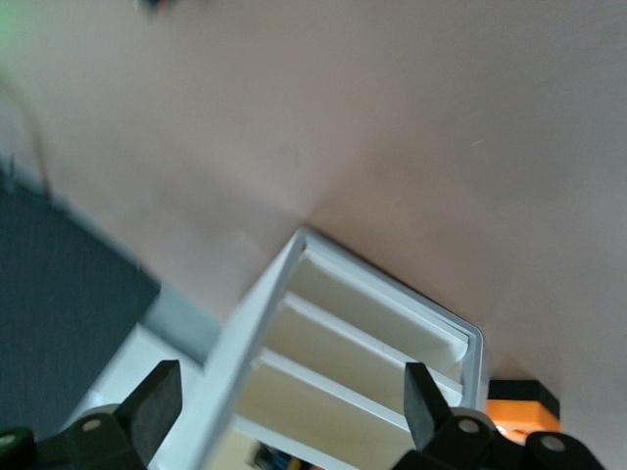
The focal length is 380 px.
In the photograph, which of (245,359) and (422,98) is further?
(245,359)

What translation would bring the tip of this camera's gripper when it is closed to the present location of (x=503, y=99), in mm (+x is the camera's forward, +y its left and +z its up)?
(103, -142, 161)

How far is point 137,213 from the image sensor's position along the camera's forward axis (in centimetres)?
59.0

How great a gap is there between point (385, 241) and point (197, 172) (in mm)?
238

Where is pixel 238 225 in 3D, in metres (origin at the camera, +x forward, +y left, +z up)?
(0.517, 0.106, 0.018)

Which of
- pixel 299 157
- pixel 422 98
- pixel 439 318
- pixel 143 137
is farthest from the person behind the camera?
pixel 439 318

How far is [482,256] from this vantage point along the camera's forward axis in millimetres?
395

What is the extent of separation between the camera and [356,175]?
1.220 feet

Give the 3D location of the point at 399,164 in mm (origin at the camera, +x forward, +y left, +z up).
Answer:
(343, -75, 67)

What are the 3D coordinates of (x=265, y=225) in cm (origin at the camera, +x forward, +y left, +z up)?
(49.4, 6.6, 1.8)

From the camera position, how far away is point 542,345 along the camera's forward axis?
48.2 centimetres

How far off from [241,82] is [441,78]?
16.9cm

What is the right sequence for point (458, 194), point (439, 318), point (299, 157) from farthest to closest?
1. point (439, 318)
2. point (299, 157)
3. point (458, 194)

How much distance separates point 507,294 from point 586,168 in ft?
0.610

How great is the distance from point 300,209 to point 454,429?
1.165 feet

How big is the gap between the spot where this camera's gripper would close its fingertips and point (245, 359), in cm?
21.2

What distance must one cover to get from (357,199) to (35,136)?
46.0cm

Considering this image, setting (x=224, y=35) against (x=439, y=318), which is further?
(x=439, y=318)

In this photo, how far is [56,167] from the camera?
569 millimetres

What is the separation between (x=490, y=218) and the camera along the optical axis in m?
0.354

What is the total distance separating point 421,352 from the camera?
0.536m

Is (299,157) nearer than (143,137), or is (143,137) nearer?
(299,157)

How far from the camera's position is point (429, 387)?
0.419ft

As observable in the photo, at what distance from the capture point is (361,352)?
0.452m

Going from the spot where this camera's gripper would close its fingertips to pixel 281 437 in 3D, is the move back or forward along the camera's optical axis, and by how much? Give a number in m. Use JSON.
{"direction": "forward", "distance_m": 0.186}

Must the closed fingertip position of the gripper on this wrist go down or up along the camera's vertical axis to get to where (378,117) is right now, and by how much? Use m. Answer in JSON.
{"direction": "up", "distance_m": 0.163}

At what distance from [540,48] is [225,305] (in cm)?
66.1
